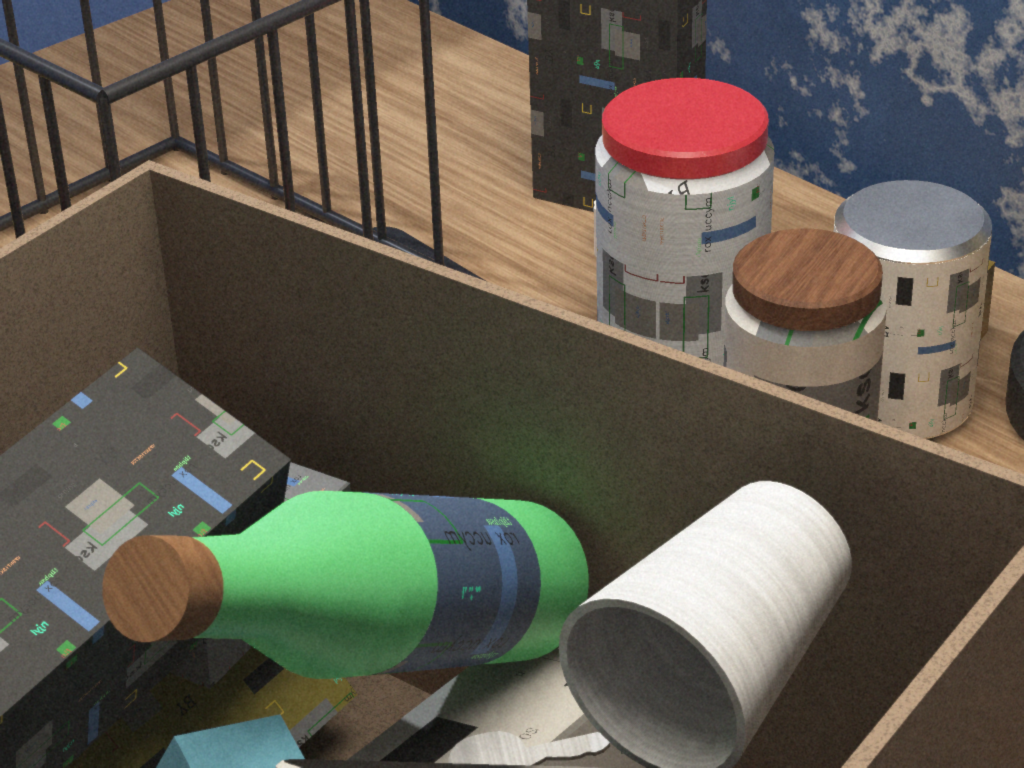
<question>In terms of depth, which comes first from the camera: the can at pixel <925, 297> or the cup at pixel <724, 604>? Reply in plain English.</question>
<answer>That would be the cup.</answer>
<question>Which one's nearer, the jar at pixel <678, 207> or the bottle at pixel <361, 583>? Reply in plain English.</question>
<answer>It looks like the bottle is nearer.</answer>
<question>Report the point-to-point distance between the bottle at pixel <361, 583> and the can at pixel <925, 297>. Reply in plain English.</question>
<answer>Somewhere around 43 cm.</answer>
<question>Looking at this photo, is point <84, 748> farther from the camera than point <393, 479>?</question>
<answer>no</answer>
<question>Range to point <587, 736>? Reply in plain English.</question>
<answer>Roughly 75 cm from the viewpoint.</answer>
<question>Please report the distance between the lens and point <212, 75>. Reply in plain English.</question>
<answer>Looks like 128 cm.</answer>
